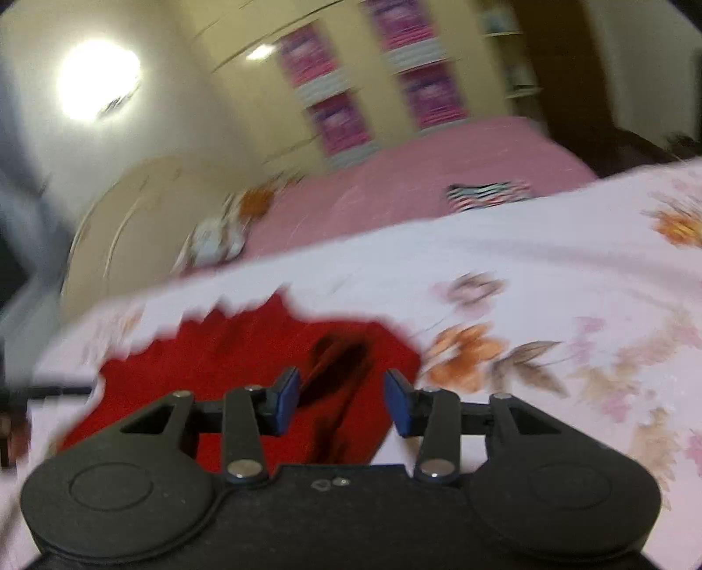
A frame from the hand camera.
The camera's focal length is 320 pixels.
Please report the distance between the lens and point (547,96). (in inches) About 81.0in.
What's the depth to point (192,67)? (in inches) 77.3in from the camera.
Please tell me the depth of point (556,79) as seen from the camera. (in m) I'd say 1.924m.
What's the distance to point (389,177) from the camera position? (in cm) It's about 132.9cm away.
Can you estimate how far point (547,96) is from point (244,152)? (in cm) 276.0cm or so.
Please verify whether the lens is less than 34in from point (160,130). no
